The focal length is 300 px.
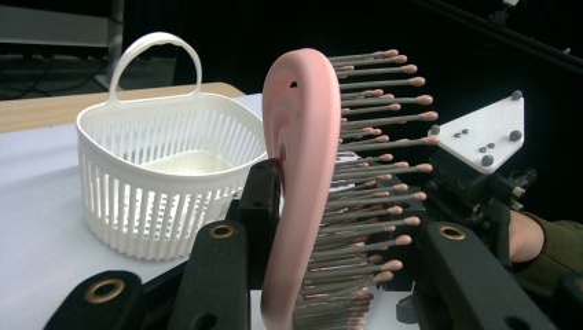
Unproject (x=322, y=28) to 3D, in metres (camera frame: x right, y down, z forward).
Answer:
(0.142, -0.630, 1.369)

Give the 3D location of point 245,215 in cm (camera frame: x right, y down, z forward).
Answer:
(-1.2, 1.3, 7.7)

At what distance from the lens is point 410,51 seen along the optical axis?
1.199 meters

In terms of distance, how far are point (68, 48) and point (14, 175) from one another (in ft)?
6.484

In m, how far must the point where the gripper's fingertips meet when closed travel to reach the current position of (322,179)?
0.052

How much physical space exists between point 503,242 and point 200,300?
226mm

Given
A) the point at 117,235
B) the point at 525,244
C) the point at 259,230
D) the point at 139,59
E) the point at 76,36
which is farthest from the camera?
the point at 139,59

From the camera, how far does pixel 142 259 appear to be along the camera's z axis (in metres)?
0.248

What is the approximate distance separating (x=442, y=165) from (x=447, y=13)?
111.2 cm

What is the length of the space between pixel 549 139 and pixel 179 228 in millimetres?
1297

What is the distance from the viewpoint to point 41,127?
0.357m

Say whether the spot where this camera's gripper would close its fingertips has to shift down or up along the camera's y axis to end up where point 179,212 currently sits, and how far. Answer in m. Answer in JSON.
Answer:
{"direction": "down", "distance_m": 0.027}

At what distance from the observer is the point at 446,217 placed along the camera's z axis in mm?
228

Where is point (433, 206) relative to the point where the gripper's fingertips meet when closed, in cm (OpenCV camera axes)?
(10.5, 2.6, 12.6)

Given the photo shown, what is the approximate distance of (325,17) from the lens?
53.03 inches

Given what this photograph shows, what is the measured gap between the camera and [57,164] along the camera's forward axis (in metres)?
0.293

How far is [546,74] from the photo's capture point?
100.2 centimetres

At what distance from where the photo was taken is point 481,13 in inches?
41.23

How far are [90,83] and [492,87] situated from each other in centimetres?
199.3

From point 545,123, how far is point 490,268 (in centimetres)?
131.2

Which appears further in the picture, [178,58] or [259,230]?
[178,58]

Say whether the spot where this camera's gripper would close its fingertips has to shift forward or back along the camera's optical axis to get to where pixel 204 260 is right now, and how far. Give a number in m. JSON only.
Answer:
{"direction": "back", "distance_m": 0.053}

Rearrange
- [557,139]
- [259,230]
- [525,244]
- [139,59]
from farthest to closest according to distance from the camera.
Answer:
[139,59] > [557,139] > [525,244] > [259,230]

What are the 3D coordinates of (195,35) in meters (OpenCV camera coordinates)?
(-0.482, -0.657, 1.498)

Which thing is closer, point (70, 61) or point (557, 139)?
point (557, 139)

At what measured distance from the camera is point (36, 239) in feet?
0.751

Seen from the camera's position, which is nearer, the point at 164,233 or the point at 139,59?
the point at 164,233
